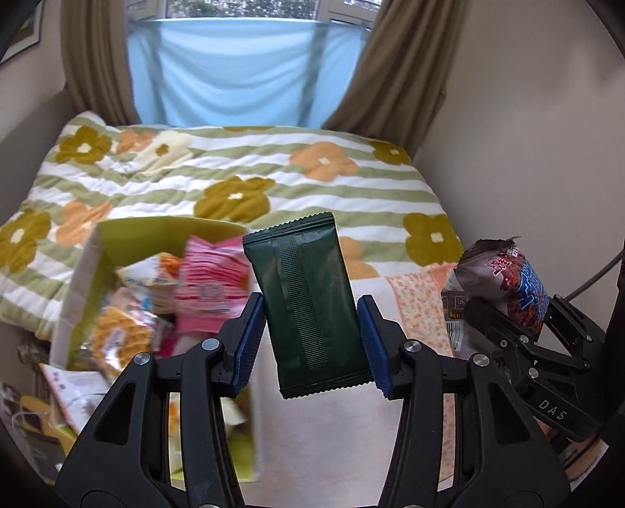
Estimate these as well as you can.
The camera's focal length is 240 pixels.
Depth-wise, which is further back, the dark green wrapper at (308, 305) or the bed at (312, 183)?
The bed
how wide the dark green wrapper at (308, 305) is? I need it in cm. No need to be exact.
Around 4 cm
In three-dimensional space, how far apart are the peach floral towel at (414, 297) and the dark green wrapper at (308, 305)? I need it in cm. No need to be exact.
Around 42 cm
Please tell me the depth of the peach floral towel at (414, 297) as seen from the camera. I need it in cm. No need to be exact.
Around 46 cm
